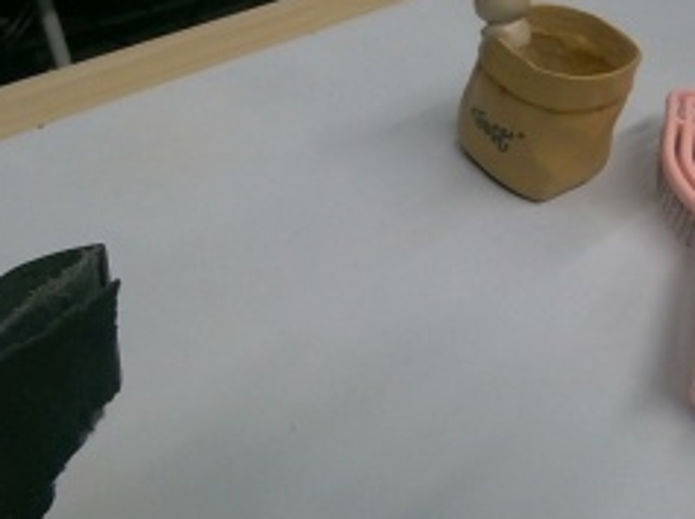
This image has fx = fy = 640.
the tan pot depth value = 298 mm
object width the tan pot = 76 mm
